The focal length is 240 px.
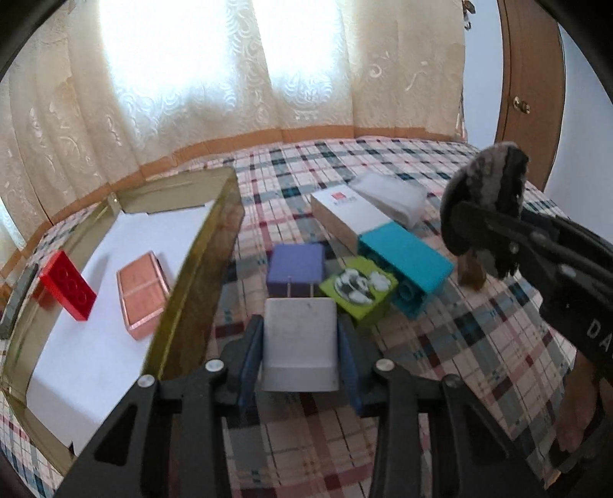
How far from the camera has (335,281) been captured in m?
0.133

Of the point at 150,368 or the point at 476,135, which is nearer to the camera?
the point at 150,368

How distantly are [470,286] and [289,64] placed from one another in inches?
16.23

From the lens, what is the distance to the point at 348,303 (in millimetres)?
123

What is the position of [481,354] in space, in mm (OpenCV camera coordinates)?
(126, 64, 116)

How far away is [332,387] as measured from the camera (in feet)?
0.312

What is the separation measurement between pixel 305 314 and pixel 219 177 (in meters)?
0.184

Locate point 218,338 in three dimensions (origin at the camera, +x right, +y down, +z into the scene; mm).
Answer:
(-54, 51, 144)

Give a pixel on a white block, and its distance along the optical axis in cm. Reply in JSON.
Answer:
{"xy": [300, 344], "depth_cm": 10.5}

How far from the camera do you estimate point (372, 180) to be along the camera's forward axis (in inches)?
9.31

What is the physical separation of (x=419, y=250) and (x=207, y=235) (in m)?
0.146

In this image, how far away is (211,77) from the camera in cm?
28.1

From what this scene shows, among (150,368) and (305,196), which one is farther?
(305,196)

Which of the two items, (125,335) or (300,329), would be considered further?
(125,335)

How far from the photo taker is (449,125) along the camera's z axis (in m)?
0.427

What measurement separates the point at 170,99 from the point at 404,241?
1.430ft

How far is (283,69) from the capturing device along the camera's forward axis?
11.72 inches

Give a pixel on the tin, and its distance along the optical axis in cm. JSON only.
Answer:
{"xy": [199, 261], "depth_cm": 13.8}

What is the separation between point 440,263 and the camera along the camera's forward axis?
0.138m
